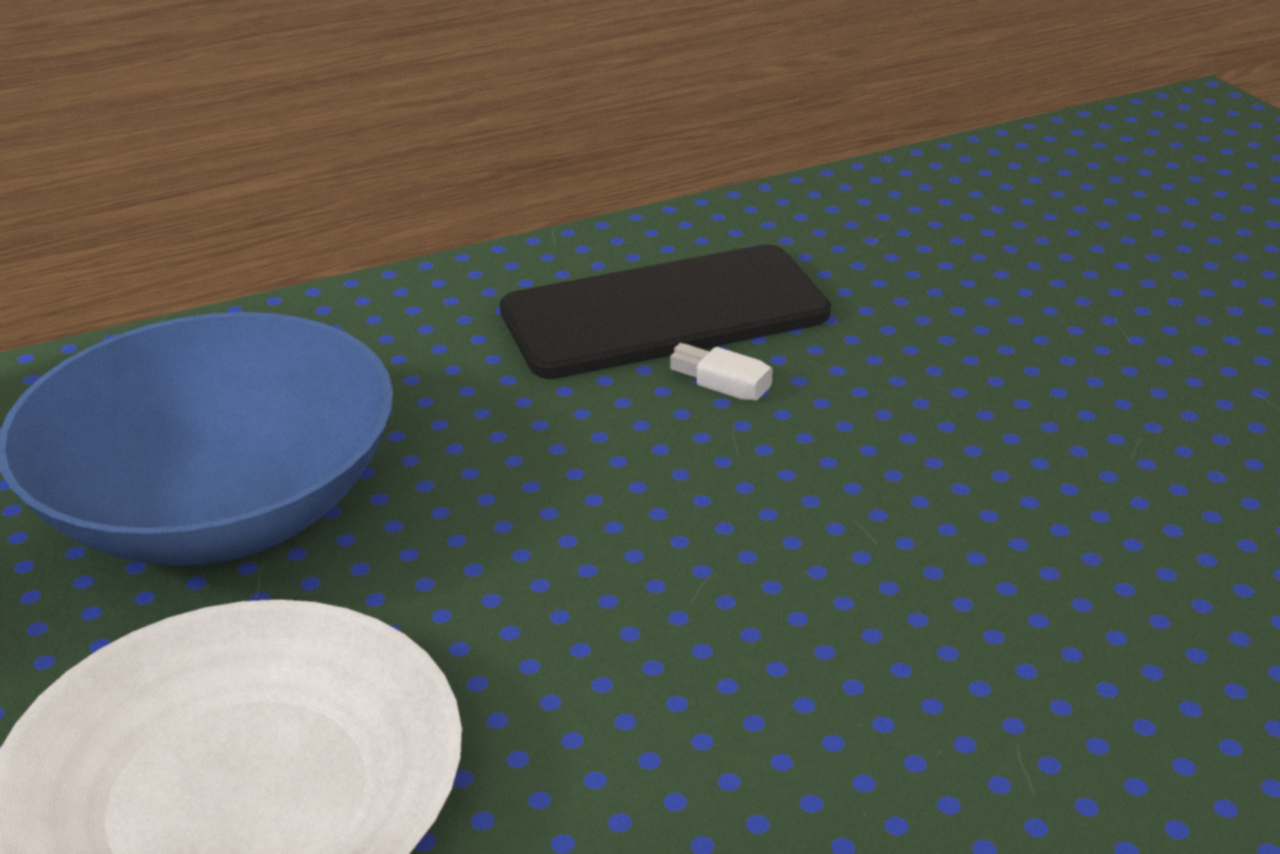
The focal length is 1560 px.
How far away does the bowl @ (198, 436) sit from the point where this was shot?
635 mm
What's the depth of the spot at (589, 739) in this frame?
504 mm
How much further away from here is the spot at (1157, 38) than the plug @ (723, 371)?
2090 mm
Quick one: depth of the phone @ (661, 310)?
706 mm
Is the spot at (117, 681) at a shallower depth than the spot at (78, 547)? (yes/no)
Yes
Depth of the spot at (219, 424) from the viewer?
639 mm
